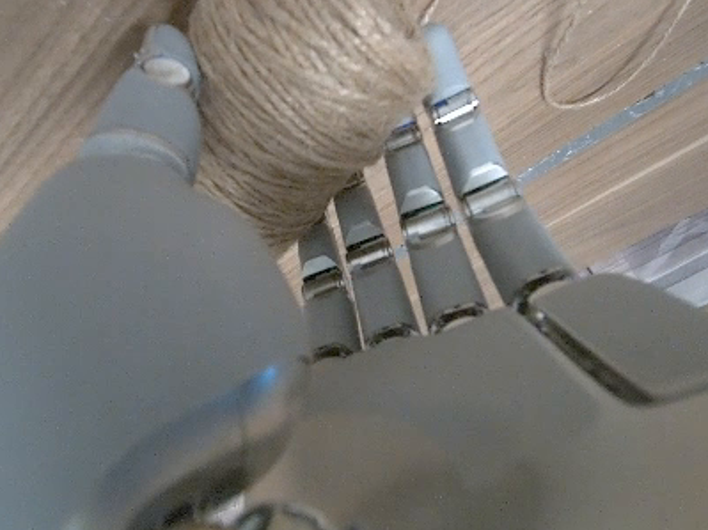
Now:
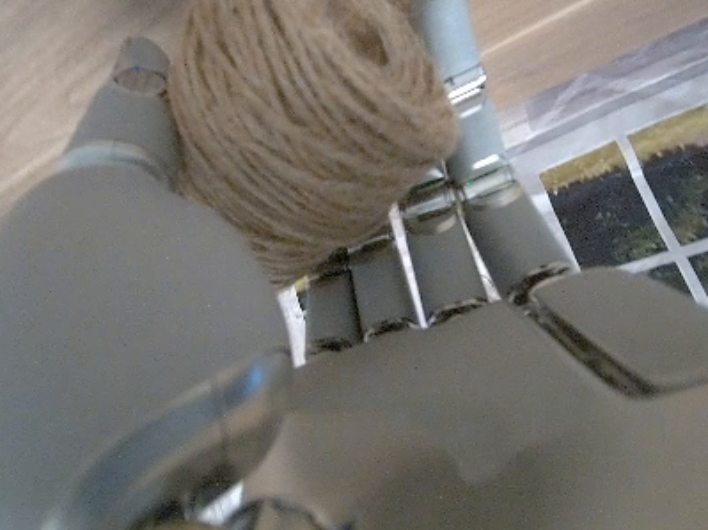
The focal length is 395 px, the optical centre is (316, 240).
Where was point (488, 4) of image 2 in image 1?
[573, 172]
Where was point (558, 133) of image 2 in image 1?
[671, 281]
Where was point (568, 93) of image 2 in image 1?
[672, 239]
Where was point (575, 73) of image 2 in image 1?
[674, 220]
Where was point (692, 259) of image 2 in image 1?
out of view
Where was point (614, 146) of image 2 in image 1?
out of view
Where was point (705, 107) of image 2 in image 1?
out of view
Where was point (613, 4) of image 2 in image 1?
[701, 157]
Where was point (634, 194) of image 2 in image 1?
out of view
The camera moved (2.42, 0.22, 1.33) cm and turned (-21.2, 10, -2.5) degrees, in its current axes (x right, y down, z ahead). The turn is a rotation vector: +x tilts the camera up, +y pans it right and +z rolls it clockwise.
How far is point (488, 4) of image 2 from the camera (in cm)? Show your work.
Same point in image 1: (573, 172)
Lens distortion: small, but non-square pixels can throw off triangulation
Depth ≈ 27.0 cm
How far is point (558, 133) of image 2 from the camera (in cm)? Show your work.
Same point in image 1: (671, 281)
Lens distortion: small, but non-square pixels can throw off triangulation
Depth ≈ 46.2 cm
